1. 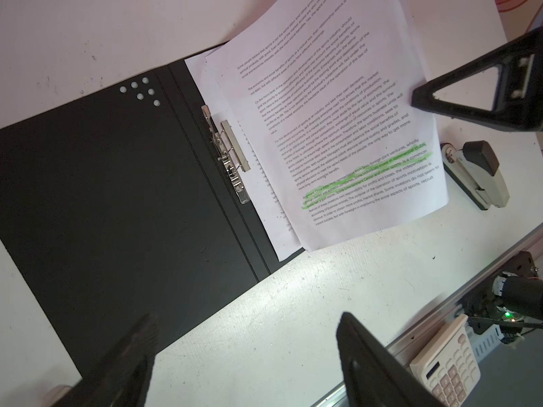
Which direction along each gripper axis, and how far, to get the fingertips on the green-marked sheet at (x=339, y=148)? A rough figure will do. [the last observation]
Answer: The green-marked sheet at (x=339, y=148) is 0.13 m to the right, 0.01 m up and 0.23 m forward.
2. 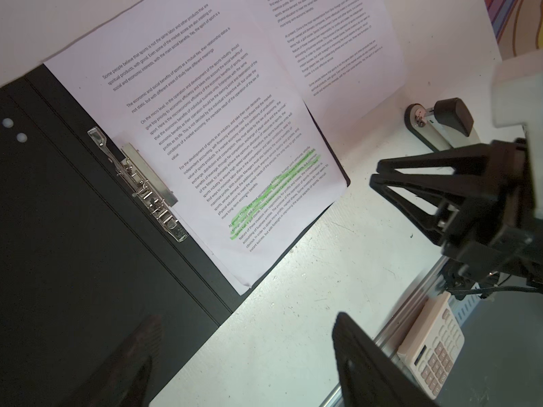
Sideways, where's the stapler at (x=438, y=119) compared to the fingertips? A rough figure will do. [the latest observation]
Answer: About 0.29 m to the right, I think.
